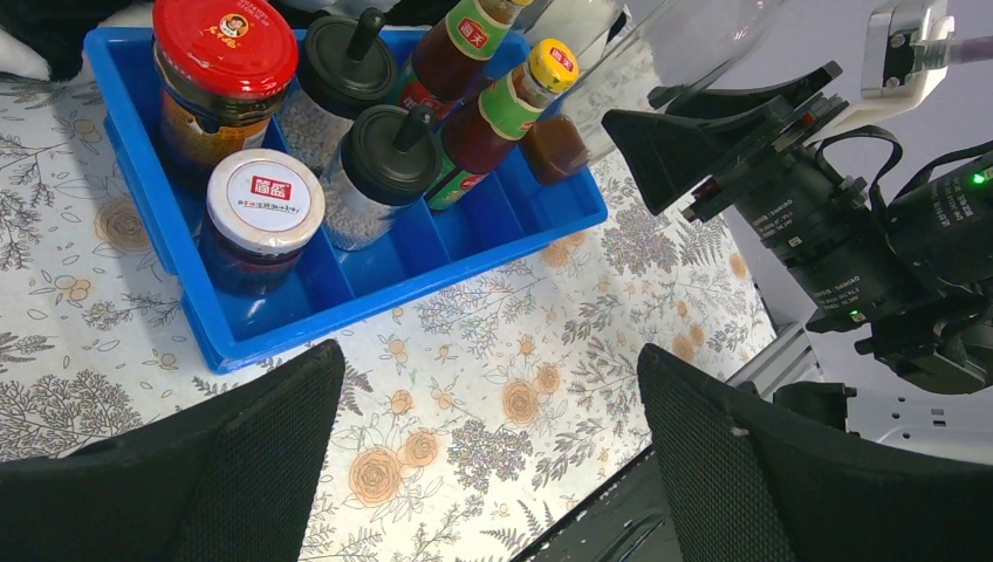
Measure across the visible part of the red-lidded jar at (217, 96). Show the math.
Actual span ≈ 6.4 cm
Endpoints: (162, 96), (283, 96)
Span in pixels = 283 − 162 = 121 px
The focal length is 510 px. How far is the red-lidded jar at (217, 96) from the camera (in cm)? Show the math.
Depth = focal length × actual span ÷ span in pixels = 510 × 6.4 ÷ 121 = 27.0 cm
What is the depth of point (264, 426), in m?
0.097
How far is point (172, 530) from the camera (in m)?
0.070
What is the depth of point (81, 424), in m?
0.284
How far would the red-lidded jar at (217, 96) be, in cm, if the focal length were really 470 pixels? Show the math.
Depth = focal length × actual span ÷ span in pixels = 470 × 6.4 ÷ 121 = 24.9 cm
